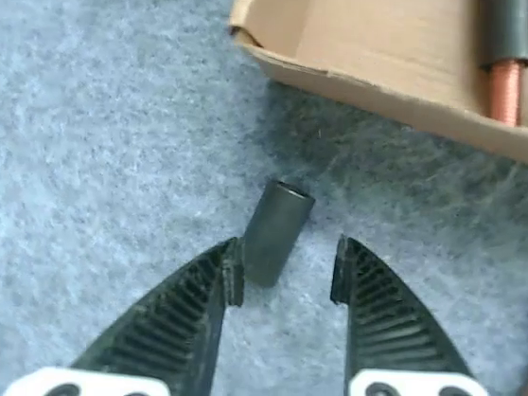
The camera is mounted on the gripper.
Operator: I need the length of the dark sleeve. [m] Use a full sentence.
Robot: Taking its longest dimension, the dark sleeve measures about 0.036 m.
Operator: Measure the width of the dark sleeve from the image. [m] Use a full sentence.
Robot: The dark sleeve has a width of 0.017 m.
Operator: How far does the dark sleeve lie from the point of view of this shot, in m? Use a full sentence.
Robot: The dark sleeve lies at roughly 0.144 m from the camera.
